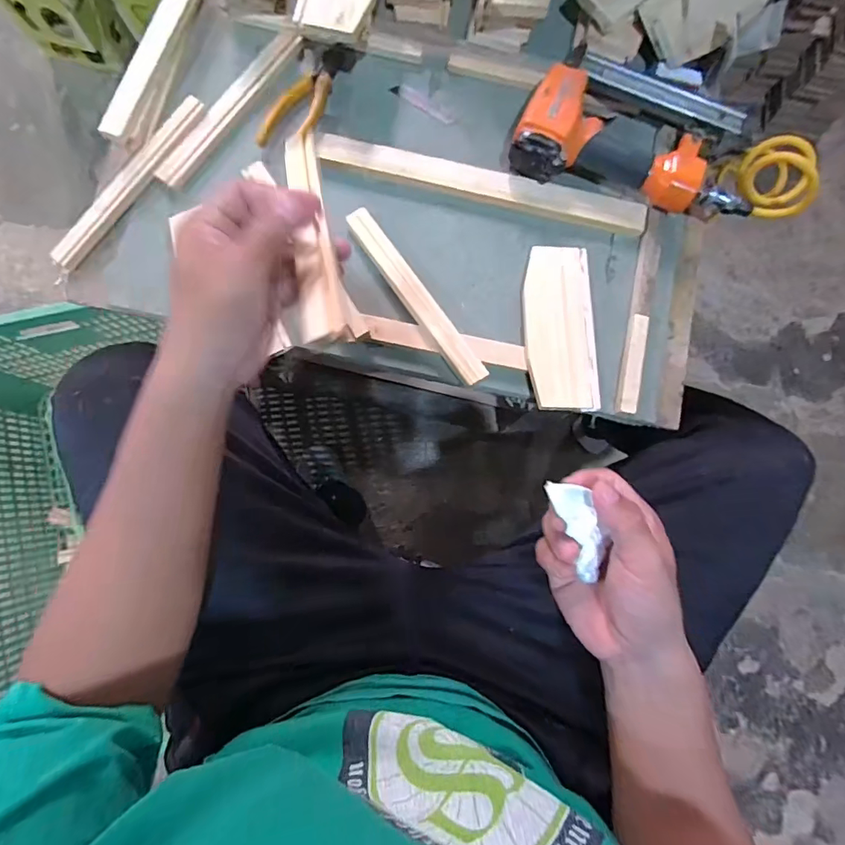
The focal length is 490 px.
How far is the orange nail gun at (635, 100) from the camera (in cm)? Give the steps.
Edges: (507, 149), (751, 207)
Real size ≈ 27.7 cm
Apparent size = sqrt((751 - 507)^2 + (207 - 149)^2) = 251 px
Depth = focal length * real size / apparent size = 490 * 27.7 / 251 = 54.1 cm
